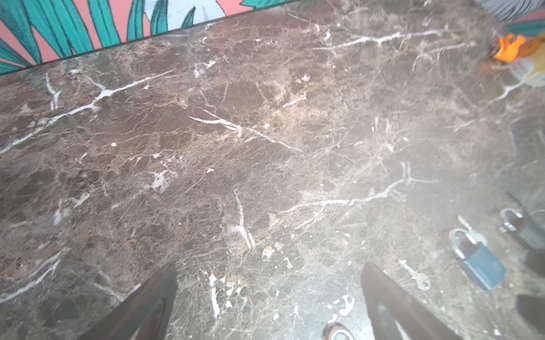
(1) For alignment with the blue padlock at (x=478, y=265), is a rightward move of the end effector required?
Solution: yes
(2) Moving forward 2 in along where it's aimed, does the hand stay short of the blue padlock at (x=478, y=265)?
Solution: yes
